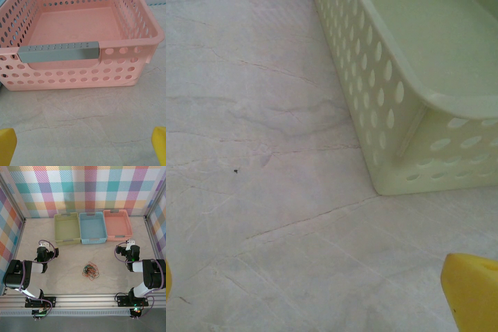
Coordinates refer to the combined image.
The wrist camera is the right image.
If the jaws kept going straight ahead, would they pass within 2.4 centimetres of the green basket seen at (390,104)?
no
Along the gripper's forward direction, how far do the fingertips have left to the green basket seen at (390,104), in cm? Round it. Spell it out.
five centimetres
